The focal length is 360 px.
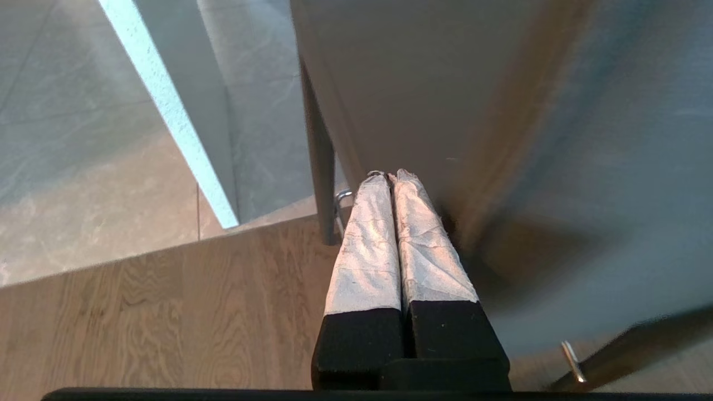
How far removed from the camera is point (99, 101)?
1.177 m

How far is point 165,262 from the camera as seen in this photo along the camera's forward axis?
825 millimetres

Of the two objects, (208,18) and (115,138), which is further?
(208,18)

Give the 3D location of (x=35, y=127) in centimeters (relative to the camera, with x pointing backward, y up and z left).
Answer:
(-109.2, 24.2, 98.3)

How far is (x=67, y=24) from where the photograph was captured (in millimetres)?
1480

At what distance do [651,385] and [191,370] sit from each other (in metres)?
0.896

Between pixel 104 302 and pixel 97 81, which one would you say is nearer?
pixel 104 302

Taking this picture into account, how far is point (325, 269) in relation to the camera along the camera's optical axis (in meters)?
0.823

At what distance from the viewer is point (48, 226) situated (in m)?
0.877

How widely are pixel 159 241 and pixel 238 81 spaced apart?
0.650 metres

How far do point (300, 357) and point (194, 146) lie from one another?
45.1cm

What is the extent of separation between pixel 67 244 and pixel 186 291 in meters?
0.334

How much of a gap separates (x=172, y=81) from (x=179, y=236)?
431 millimetres

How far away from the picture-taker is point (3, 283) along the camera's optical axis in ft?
2.584

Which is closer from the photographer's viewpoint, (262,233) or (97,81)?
(262,233)

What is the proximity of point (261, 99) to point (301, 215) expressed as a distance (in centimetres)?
49.9

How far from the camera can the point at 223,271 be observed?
2.675 ft

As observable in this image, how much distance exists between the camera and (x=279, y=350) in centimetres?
71.6

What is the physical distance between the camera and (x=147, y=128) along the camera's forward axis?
1094 millimetres

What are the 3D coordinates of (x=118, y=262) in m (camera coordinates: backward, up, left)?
(-0.823, -0.128, 0.547)

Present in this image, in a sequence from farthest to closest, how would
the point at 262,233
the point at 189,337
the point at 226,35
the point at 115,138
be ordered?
the point at 226,35 → the point at 115,138 → the point at 262,233 → the point at 189,337

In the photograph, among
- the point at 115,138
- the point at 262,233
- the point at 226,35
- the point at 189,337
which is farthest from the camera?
the point at 226,35

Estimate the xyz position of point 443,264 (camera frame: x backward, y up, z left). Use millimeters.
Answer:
(-90, -14, -21)
